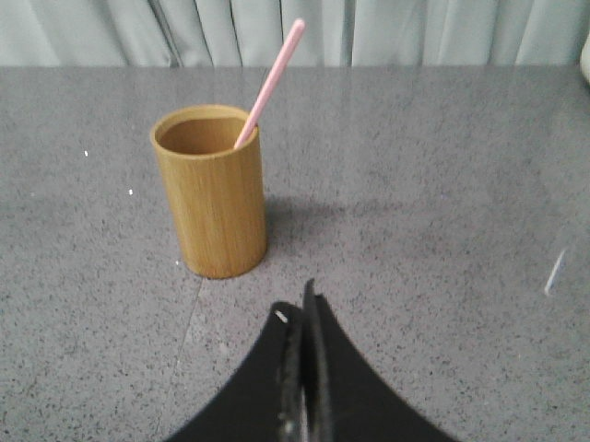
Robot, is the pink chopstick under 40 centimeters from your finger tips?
Yes.
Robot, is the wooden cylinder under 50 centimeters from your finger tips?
Yes.
